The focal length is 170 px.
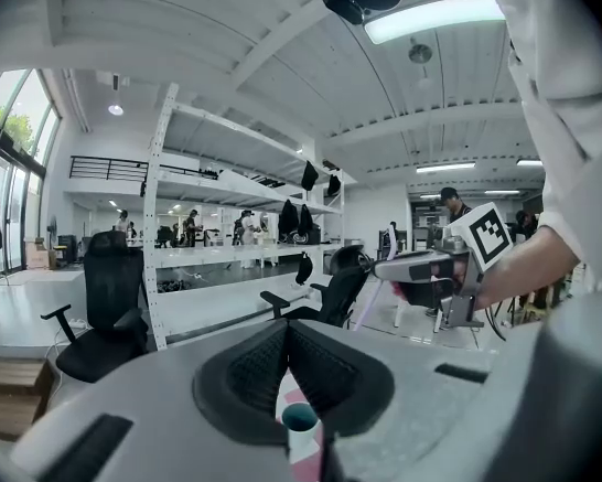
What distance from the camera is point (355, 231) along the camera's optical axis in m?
5.439

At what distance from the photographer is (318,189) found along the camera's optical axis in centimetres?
233.2

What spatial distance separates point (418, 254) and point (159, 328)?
1027mm

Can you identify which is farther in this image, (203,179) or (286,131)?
(286,131)

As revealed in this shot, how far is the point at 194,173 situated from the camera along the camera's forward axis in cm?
524.9

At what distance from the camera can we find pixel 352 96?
1.660 m

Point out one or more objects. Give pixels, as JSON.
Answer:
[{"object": "cup", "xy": [300, 416]}]

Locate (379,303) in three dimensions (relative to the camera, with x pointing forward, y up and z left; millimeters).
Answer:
(2609, -1054, -1341)

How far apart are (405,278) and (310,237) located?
1575 mm

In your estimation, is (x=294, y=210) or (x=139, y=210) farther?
(x=139, y=210)

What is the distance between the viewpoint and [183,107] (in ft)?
2.011

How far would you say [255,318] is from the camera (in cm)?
168.1

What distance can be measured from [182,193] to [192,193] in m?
0.082

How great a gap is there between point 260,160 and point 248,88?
3.123 ft

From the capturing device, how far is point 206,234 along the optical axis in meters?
5.219

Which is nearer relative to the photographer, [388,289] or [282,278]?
[282,278]

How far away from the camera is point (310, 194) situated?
92.78 inches

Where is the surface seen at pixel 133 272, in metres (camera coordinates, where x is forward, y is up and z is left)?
(0.767, -0.217, 1.084)
